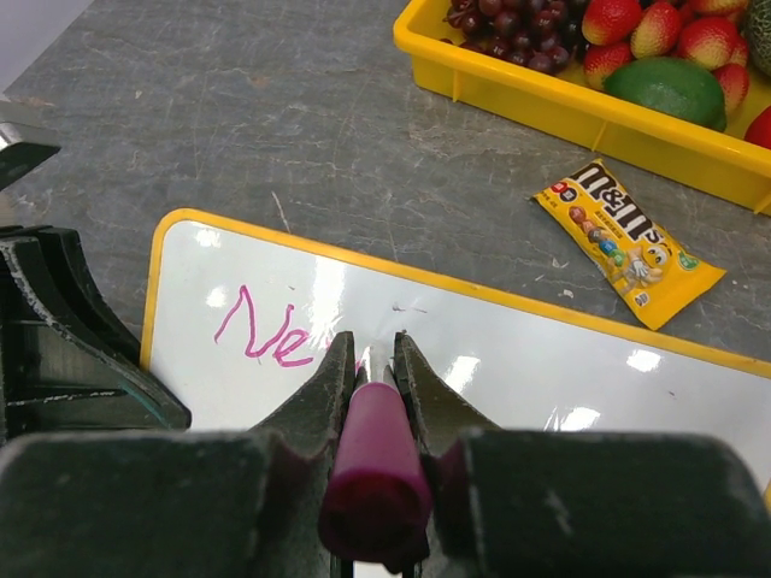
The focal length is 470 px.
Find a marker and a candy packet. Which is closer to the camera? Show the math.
Marker: at (376, 506), depth ≈ 6.4 cm
Candy packet: at (646, 265), depth ≈ 32.8 cm
Depths: 6.4 < 32.8
Closer to the camera: marker
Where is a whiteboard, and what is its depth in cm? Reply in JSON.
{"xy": [249, 301], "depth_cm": 23.1}
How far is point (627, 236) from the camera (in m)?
0.334
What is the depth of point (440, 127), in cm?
41.6
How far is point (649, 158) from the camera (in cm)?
36.0
